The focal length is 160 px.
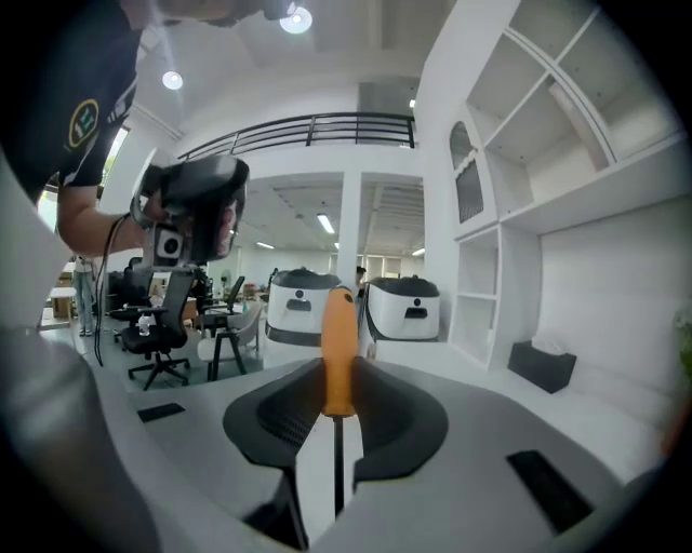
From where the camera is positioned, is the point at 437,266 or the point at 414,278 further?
the point at 437,266

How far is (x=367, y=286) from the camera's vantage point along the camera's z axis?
1346 mm

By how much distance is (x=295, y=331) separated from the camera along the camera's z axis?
1.044 m

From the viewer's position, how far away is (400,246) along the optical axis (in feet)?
13.490

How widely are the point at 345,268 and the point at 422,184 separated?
1543 millimetres

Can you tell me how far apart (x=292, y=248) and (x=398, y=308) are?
4.072 m

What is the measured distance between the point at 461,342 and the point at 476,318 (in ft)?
0.473

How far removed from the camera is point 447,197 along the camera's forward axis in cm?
118.8

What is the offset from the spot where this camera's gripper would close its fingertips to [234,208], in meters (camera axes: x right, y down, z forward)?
(-0.110, -0.126, 0.039)

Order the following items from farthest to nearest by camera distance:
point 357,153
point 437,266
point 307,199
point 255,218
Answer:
point 255,218, point 307,199, point 357,153, point 437,266

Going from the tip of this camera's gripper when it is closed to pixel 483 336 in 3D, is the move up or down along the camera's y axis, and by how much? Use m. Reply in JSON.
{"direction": "down", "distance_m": 0.245}

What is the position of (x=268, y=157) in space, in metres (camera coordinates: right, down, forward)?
(-1.055, -1.671, 1.837)

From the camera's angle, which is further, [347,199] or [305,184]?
[305,184]

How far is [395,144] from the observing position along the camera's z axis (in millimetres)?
1970

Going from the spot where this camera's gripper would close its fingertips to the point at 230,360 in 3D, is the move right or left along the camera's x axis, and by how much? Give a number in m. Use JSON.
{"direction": "left", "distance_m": 0.805}

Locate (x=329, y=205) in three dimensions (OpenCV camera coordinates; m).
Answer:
(-0.325, -1.478, 3.177)

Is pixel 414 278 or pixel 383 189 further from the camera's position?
pixel 383 189

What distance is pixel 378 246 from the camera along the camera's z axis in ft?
13.634

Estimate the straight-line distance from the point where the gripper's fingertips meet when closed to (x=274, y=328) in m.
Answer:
1.105

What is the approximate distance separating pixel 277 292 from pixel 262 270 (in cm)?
407.2

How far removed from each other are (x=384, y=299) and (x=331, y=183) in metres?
2.183

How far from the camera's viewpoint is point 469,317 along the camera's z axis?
2.184ft

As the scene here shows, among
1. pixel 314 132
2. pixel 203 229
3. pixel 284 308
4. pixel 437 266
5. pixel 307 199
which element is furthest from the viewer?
pixel 307 199

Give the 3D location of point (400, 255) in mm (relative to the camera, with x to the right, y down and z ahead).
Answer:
(1474, -596, 4197)

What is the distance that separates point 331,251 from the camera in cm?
455.1

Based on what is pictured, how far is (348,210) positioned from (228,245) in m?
1.838

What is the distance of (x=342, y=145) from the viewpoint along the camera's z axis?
1784mm
